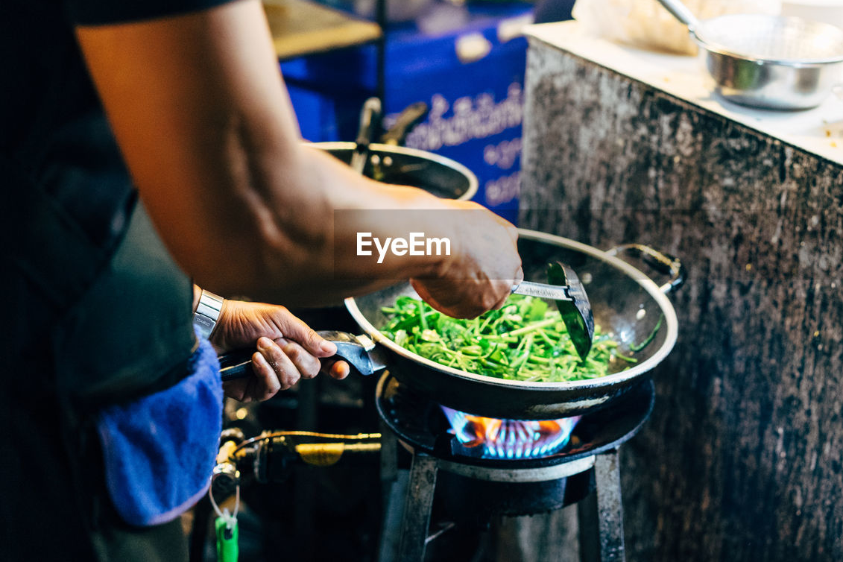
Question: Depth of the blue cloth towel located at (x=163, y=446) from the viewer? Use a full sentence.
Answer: The camera sees the blue cloth towel located at (x=163, y=446) at a depth of 0.98 m.

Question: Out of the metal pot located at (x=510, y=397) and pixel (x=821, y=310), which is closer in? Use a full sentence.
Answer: Between the metal pot located at (x=510, y=397) and pixel (x=821, y=310), the one that comes first in depth is the metal pot located at (x=510, y=397).

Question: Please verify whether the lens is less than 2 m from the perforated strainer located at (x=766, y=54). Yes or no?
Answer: Yes.

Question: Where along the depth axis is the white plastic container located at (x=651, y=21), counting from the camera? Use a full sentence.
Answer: From the lens, the white plastic container located at (x=651, y=21) is about 1.70 m away.

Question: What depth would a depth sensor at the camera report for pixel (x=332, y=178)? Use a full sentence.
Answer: The camera sees pixel (x=332, y=178) at a depth of 0.91 m.

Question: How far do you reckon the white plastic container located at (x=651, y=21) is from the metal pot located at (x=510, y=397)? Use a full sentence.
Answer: The white plastic container located at (x=651, y=21) and the metal pot located at (x=510, y=397) are 0.74 m apart.

